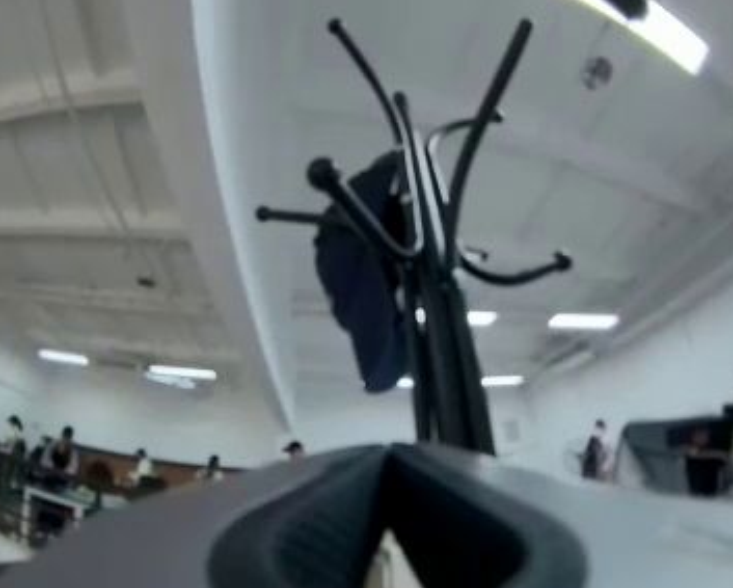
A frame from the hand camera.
Tell me the distance from the camera to pixel (117, 173). (in cm) Leave out the unit.
=> 260
Tell me the distance from the camera to pixel (115, 163). (in cm) Leave out the unit.
=> 250
Tell me the distance from the camera to pixel (489, 439). (in cm) Leave out the unit.
=> 17
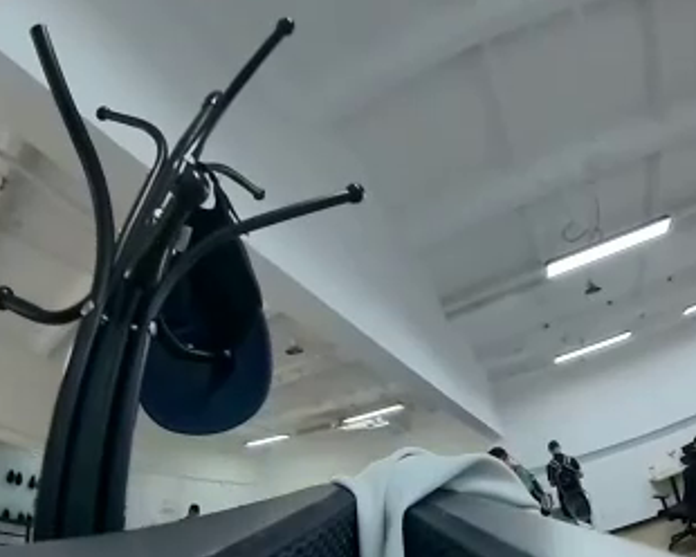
Tell me the distance from the camera to pixel (194, 61). (in cm) Leave out the unit.
=> 148
Tell me the distance from the camera to pixel (299, 151). (in cm) Leave out the unit.
=> 219
Tell me the distance from the camera to pixel (239, 472). (in cm) Leave out the unit.
=> 555
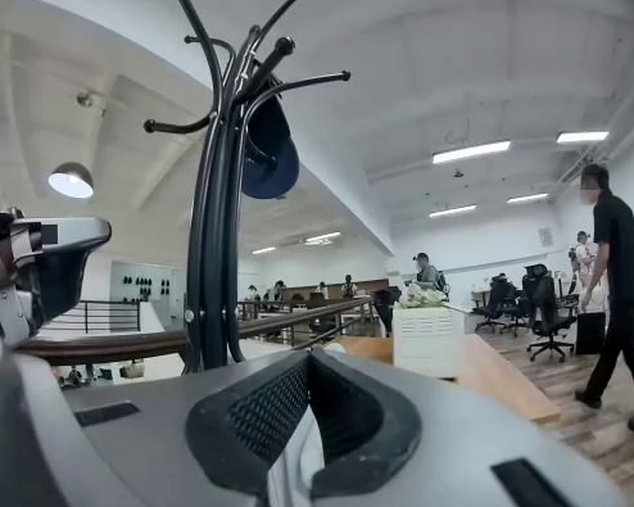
Tell me the distance from the camera to pixel (265, 185). (in cm) Leave out the unit.
=> 34
Tell me the distance from the camera to pixel (431, 149). (in cm) Leave out the unit.
=> 310
Tell me the distance from the camera to pixel (282, 268). (in cm) Leave out the unit.
=> 598
